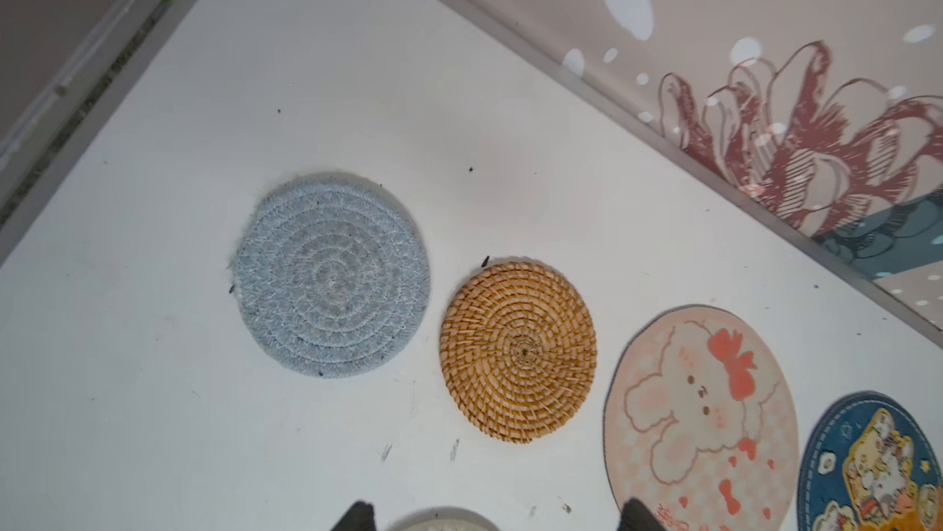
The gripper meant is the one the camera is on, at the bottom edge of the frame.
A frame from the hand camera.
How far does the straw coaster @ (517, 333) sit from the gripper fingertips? 6.1 in.
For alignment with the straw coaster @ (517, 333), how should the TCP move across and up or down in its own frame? 0.6 in to the right; 1.6 in down.
